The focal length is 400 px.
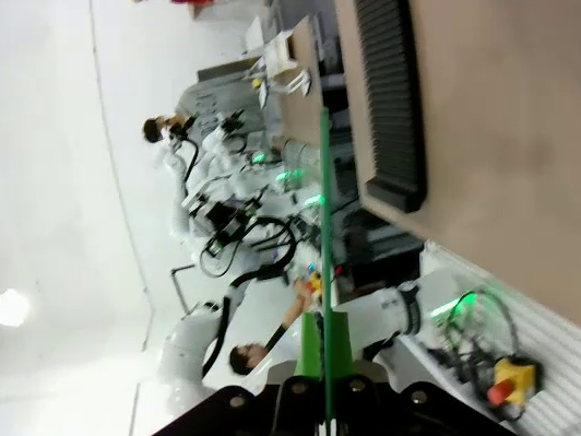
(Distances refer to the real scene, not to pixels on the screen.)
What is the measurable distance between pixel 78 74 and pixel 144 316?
3278 mm

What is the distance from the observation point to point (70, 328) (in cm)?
488.6

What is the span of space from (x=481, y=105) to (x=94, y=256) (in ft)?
16.989

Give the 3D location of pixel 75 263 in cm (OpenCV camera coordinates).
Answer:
(-288.0, 59.4, 471.2)

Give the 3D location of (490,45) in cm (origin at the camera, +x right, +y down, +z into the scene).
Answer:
(24.8, -21.9, 41.7)

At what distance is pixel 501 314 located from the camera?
2.383 feet

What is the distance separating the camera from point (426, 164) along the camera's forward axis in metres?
0.649

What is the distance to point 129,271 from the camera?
4.912 meters

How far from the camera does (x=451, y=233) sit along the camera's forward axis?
0.616m

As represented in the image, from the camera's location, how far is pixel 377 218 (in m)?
2.542

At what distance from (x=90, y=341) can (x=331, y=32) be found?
15.098ft

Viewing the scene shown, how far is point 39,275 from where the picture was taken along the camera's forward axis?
4.614 m

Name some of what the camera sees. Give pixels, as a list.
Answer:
- PCB (324,231)

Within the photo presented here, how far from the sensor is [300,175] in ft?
7.667

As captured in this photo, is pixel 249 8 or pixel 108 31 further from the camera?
pixel 249 8

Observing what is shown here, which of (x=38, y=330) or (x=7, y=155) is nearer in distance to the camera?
(x=7, y=155)

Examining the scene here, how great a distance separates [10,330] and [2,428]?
214.4 centimetres

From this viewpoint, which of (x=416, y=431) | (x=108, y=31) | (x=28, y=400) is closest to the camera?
(x=416, y=431)
